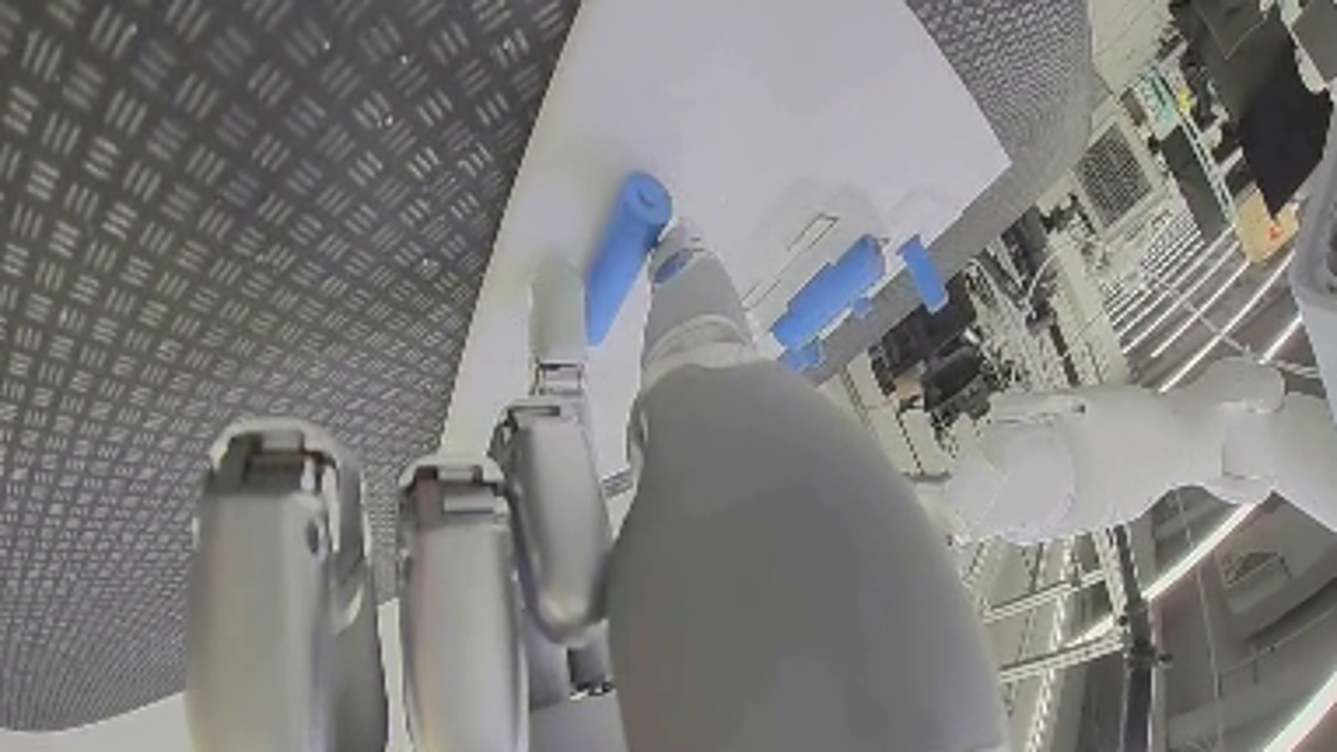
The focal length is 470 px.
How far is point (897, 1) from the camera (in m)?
0.104
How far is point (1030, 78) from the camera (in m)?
0.186
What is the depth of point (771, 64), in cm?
10.9
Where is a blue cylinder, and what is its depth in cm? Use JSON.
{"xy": [855, 271], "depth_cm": 19.4}
